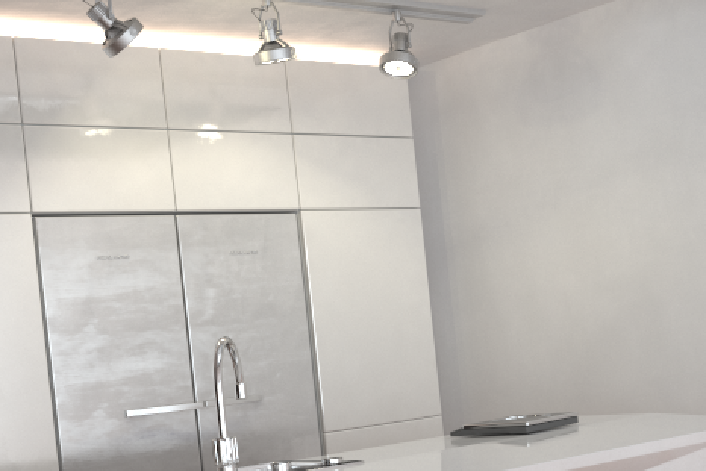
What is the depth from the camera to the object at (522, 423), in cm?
451.9
